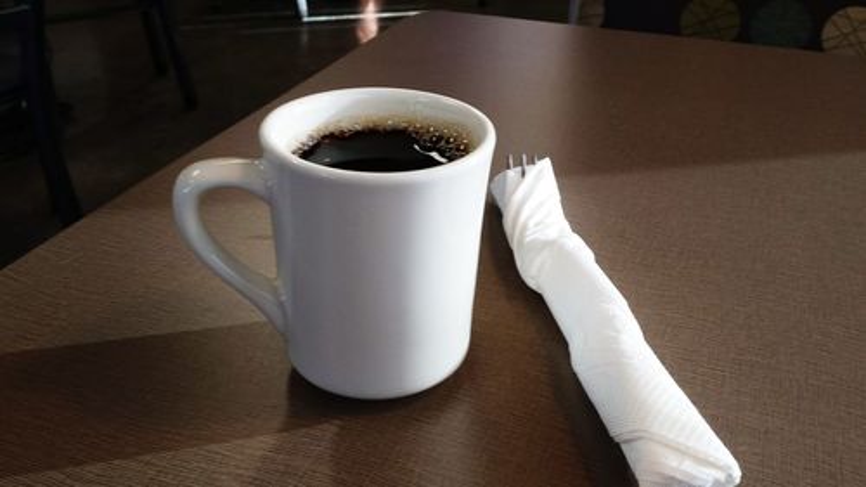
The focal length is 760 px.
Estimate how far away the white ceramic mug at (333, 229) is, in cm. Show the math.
Edges: (172, 207), (484, 207)
True size ≈ 13.5 cm
Size in pixels = 484 - 172 = 312 px
Depth = focal length × true size / size in pixels = 760 × 13.5 / 312 = 32.9 cm
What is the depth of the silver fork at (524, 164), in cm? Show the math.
Edges: (507, 158), (542, 158)
True size ≈ 2.5 cm
Size in pixels = 542 - 507 = 35 px
Depth = focal length × true size / size in pixels = 760 × 2.5 / 35 = 54.3 cm
